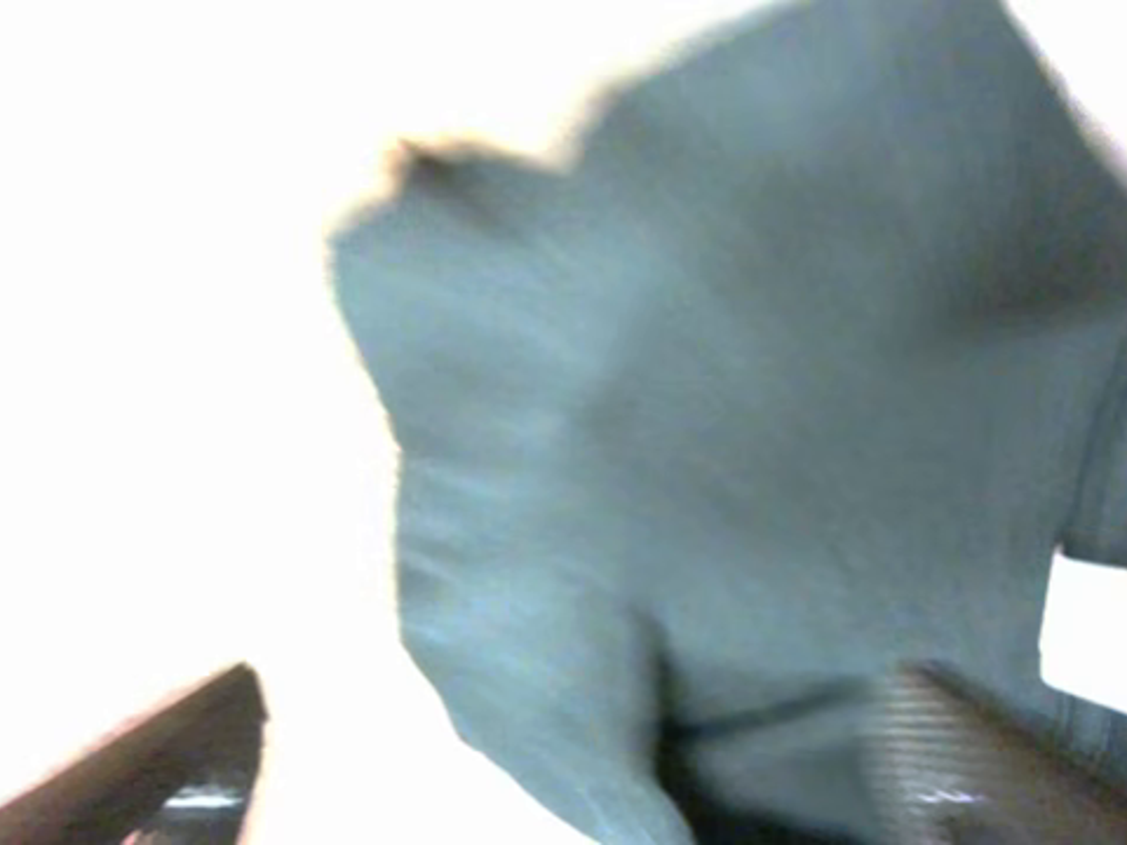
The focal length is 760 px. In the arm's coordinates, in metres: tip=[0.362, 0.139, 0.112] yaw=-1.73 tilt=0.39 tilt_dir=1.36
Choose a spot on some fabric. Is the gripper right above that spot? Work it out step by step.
Fabric: pixel (811, 360)
Going straight down, the gripper lands at: (758, 379)
Gap right in the picture: about 0.013 m
Gap up in the picture: about 0.007 m
Picture right, in the arm's axes = (cos(yaw), sin(yaw)) = (cos(-1.73), sin(-1.73)) = (-0.159, -0.987)
Picture up, in the arm's axes = (-sin(yaw), cos(yaw)) = (0.987, -0.159)
Move = gap right * picture right + gap up * picture up = 0.013 * (-0.159, -0.987) + 0.007 * (0.987, -0.159) = (0.005, -0.014) m
Target = tip + move = (0.362, 0.139) + (0.005, -0.014) = (0.367, 0.125) m
Length of the move = sqrt(0.005^2 + (-0.014)^2) = 0.015 m
Lined up (within 0.02 m)? 0.015 < 0.02, so yes
